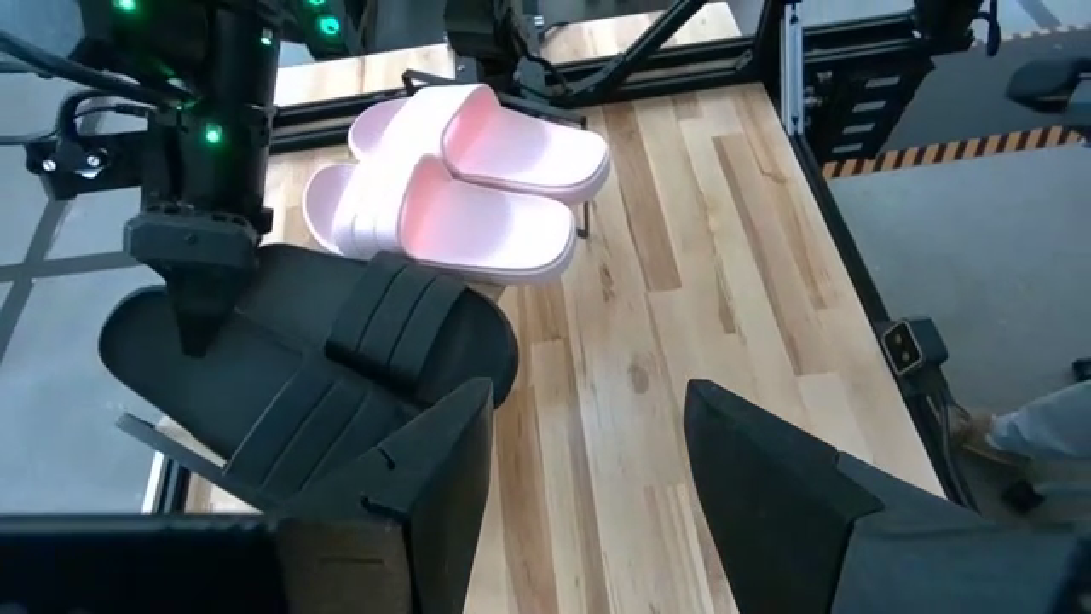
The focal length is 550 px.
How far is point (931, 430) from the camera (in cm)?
53.1
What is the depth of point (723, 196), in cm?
69.1
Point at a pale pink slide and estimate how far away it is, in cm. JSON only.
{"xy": [513, 152], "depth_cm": 50.7}
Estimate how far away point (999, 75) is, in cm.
188.9
